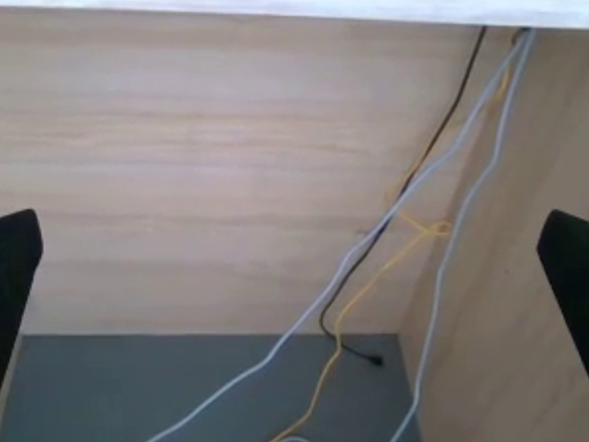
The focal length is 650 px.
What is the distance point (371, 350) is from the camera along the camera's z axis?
4.446ft

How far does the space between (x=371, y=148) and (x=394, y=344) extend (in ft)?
1.658

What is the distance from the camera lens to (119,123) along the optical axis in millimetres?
963

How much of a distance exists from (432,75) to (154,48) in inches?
15.41

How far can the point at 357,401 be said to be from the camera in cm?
127.8

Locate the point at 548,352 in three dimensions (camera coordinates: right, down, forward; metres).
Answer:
(0.320, 0.167, 0.839)

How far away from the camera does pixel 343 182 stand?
1085 millimetres

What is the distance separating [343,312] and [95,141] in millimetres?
617

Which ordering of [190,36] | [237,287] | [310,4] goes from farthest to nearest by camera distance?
[237,287] > [190,36] > [310,4]

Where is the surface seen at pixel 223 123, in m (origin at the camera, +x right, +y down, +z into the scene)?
(-0.106, -0.144, 0.982)

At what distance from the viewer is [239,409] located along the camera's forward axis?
1.239 metres

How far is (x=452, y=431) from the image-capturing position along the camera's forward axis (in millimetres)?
1113

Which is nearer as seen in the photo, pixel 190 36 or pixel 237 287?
pixel 190 36

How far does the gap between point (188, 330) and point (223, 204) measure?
1.183 ft

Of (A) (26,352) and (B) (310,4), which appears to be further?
(A) (26,352)

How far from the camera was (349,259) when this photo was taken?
1.213 meters

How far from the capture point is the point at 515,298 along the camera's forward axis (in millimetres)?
927

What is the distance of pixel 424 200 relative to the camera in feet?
3.640

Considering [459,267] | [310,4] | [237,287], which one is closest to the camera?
[310,4]

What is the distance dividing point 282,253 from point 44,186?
0.429m

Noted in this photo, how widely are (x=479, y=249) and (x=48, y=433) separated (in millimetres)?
832

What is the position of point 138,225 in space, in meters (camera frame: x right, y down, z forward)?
(-0.266, 0.010, 1.111)

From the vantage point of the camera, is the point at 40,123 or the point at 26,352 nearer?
the point at 40,123
